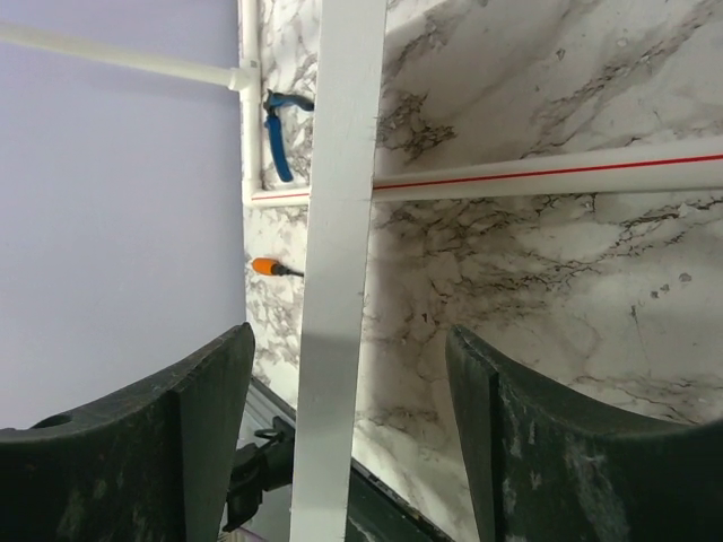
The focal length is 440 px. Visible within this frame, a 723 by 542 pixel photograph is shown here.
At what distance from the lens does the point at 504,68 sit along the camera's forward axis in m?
0.34

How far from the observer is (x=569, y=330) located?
30.7 cm

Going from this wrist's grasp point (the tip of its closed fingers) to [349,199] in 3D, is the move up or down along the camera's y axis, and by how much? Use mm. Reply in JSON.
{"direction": "up", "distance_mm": 45}

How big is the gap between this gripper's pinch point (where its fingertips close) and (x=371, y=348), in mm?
371

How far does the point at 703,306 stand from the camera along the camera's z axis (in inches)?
9.46

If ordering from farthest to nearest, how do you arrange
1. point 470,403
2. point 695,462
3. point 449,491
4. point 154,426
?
point 449,491, point 470,403, point 154,426, point 695,462

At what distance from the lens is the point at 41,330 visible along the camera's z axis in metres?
0.72

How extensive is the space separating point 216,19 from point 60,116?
332mm

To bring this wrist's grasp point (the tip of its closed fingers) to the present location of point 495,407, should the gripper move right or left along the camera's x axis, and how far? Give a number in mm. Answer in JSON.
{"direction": "right", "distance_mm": 32}

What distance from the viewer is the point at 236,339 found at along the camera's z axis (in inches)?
5.06

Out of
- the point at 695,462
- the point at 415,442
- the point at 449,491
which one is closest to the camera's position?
the point at 695,462

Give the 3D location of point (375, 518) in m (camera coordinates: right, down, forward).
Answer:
(0.012, 0.290, 0.521)

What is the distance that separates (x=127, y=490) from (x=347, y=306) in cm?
9.3

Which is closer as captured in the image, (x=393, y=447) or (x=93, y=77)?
(x=393, y=447)

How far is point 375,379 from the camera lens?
51.2 cm

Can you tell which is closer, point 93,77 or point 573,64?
point 573,64

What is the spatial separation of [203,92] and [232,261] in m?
0.32

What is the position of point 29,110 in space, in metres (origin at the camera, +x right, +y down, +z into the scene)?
(-0.525, -0.257, 0.685)

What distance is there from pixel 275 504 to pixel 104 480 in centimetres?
79.8

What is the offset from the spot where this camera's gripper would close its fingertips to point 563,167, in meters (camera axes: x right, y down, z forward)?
(0.130, -0.086, 0.126)

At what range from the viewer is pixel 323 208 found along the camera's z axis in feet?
0.50

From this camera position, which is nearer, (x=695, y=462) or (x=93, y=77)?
(x=695, y=462)

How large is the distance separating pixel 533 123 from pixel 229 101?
2.282 ft

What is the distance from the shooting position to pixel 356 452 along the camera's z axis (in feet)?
1.83

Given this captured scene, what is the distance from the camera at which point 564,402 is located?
0.08 m

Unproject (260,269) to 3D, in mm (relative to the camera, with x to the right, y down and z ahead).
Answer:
(-171, -8, 723)

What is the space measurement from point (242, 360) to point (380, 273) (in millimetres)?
360
